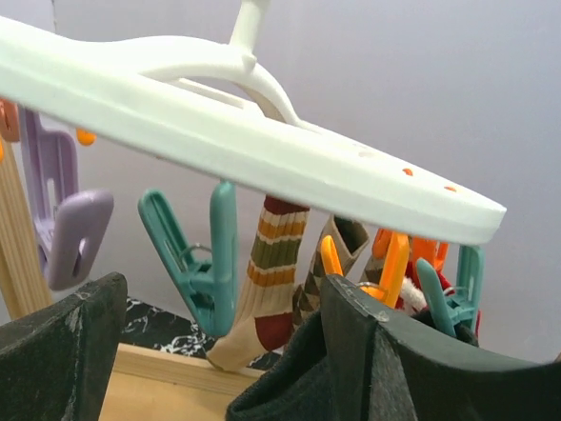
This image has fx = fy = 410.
**To keep the purple clip at pixel (71, 213) in the shot while discarding one half, right or left, which half goes?**
right

**Reading the image from its top edge downward, does the black sock at pixel (282, 413) come before the teal clip at pixel (453, 309)?**
no

**Would the black sock at pixel (282, 413) have to shift left in the image to move horizontally toward the teal clip at pixel (453, 309)?**
no

**If someone said the striped sock at pixel (260, 333) is nearer the camera than the teal clip at pixel (453, 309), would they be right or wrong?**
wrong

**To push the teal clip at pixel (453, 309) off the farther of the photo's left and right edges, which side of it do I poke, right or left?**
right

**Would the claim 'the black sock at pixel (282, 413) sits to the left of the purple clip at pixel (71, 213) from the camera's view' be a mistake?**
yes

